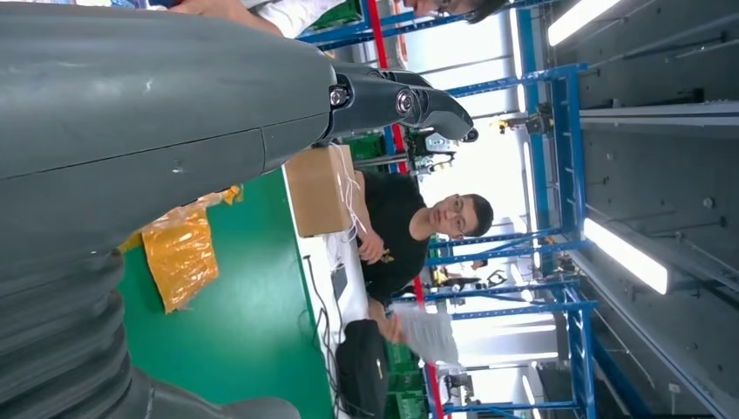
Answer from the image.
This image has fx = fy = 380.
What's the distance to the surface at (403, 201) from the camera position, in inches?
approximately 60.0 inches
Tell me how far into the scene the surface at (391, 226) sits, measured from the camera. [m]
approximately 1.515 meters
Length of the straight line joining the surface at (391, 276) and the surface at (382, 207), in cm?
approximately 29.1 centimeters
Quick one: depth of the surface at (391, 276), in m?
approximately 1.564 meters
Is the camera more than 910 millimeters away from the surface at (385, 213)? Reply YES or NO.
YES
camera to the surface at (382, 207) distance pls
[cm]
approximately 151.9 centimeters
